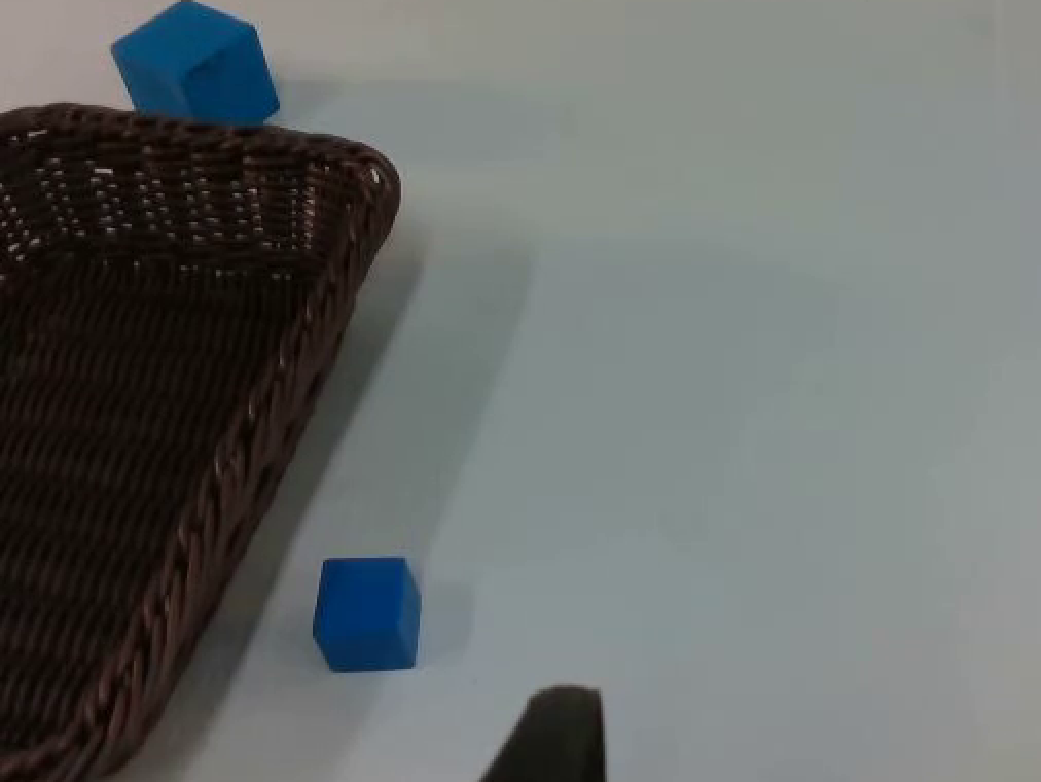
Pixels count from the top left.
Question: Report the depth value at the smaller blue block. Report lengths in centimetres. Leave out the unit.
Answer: 42

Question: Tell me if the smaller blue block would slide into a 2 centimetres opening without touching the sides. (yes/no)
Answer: no

